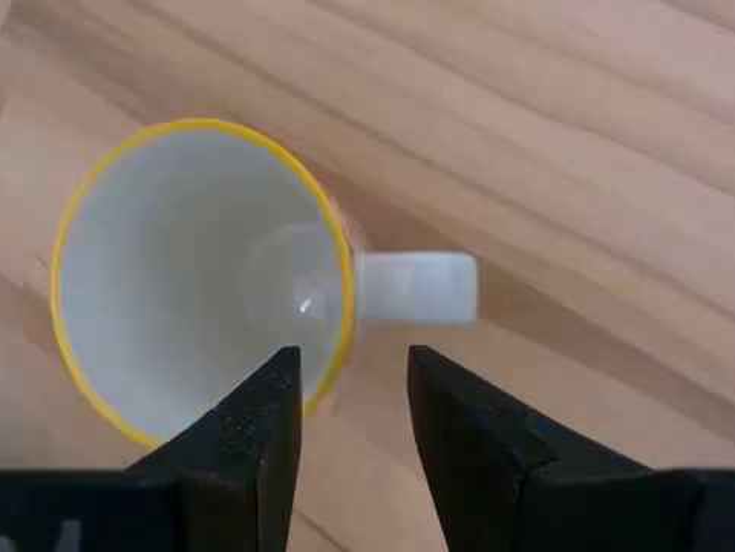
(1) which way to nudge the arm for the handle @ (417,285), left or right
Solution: right
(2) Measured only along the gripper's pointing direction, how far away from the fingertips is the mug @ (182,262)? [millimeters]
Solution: around 75mm
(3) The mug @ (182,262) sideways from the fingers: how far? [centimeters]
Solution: left by 5.8cm
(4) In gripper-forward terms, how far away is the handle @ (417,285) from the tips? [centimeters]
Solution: around 2.4cm
